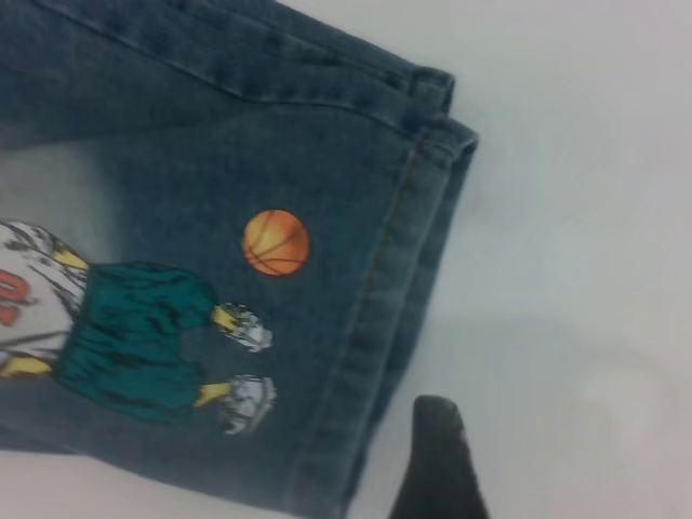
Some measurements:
depth order point (417, 488) vs point (503, 262) - farther - point (503, 262)
